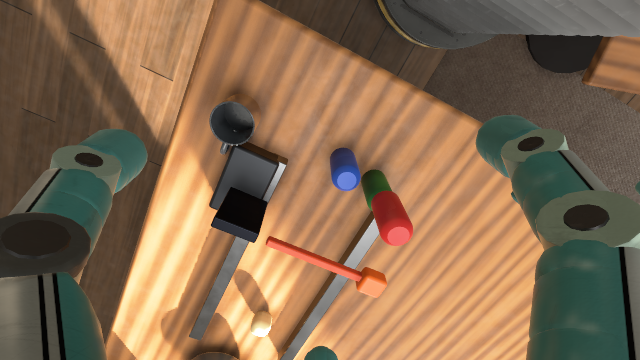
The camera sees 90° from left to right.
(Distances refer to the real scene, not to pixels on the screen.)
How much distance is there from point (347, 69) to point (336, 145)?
0.15m

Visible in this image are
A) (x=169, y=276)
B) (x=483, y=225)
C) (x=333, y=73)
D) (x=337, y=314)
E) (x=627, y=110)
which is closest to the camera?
(x=333, y=73)

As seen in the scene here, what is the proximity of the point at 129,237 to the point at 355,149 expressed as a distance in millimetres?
1524

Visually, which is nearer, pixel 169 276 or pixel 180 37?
pixel 169 276

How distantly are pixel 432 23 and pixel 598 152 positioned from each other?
111.8 centimetres

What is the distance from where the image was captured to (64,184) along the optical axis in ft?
0.26

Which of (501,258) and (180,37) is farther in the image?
(180,37)

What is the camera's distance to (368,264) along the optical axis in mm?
815

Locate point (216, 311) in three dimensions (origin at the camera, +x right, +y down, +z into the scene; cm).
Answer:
(-28.3, 36.0, 87.8)

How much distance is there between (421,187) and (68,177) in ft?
2.32

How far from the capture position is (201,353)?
0.95m

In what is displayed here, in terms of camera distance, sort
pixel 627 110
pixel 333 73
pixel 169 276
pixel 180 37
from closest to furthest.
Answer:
pixel 333 73
pixel 169 276
pixel 180 37
pixel 627 110

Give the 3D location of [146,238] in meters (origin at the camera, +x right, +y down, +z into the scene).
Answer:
(-0.419, 0.141, 0.775)

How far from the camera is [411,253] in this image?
0.80 m

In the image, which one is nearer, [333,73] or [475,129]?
[333,73]

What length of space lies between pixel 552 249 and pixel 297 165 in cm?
64.3

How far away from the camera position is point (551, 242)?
0.07m

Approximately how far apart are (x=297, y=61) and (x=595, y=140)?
158.6 centimetres

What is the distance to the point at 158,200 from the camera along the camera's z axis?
73.2cm

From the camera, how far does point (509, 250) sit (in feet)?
2.63

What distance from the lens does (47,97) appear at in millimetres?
1384

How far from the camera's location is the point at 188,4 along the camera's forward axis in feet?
4.07

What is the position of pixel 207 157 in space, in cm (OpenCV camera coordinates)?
(-24.2, -4.8, 68.9)
